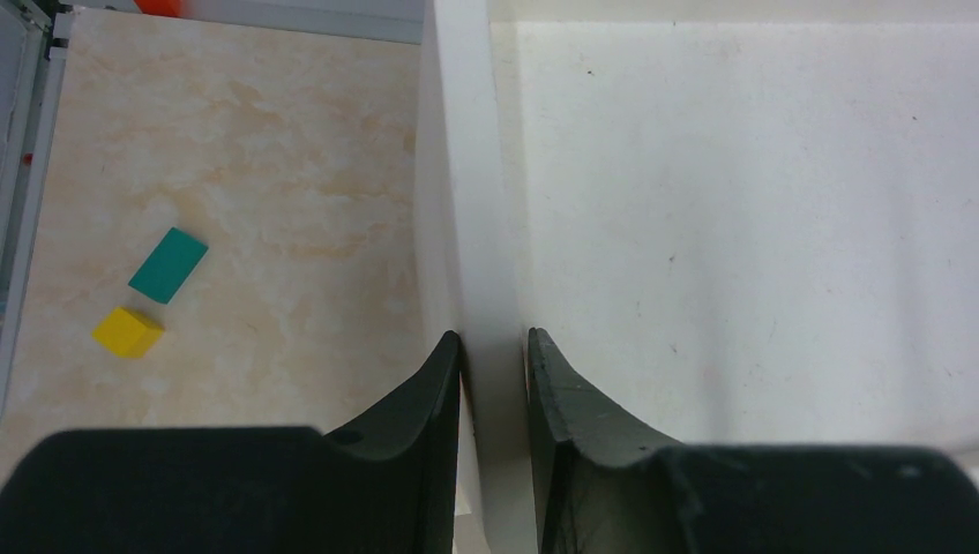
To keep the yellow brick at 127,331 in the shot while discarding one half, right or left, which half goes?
right
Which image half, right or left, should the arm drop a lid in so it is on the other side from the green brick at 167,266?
right
